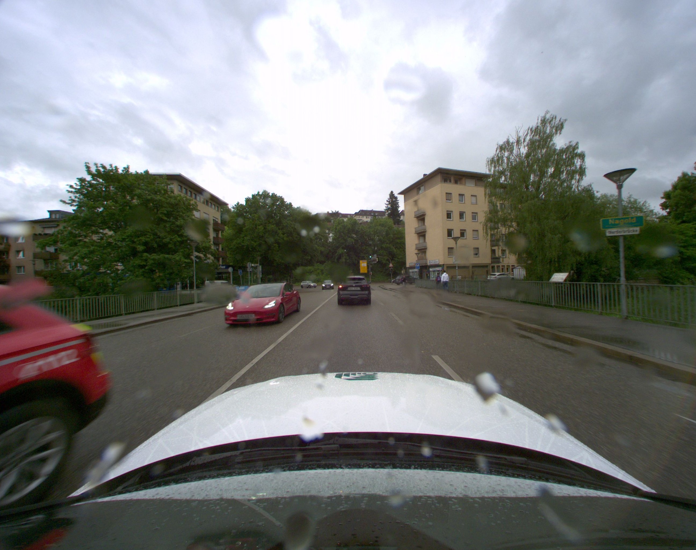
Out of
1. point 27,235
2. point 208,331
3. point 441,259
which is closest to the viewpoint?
point 208,331

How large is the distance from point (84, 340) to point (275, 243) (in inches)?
1533

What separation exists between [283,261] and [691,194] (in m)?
68.9

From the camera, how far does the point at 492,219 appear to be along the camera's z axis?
34.9 m

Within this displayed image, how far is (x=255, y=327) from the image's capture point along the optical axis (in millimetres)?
8604

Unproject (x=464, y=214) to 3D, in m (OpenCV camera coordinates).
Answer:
(18.01, -9.31, 41.87)

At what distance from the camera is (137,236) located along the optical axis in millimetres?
25150

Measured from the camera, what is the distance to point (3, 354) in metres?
1.67

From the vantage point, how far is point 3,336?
5.70ft

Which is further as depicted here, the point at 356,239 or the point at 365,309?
the point at 356,239

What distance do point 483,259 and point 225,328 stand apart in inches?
1697

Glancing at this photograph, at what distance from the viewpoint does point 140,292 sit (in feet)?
8.46

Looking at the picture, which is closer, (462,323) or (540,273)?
(462,323)

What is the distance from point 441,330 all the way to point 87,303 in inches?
268

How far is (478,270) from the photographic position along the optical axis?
140ft

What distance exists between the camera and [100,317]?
236 cm

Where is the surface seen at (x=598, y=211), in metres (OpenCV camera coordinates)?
(26.17, -6.52, 27.75)

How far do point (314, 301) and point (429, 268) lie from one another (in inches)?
1253

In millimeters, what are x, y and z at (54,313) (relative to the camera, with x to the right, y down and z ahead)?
(-2300, 304, 2006)

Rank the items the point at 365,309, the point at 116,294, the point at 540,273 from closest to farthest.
the point at 116,294, the point at 365,309, the point at 540,273

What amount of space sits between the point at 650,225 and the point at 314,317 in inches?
1591

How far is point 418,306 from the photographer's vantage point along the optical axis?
12654mm
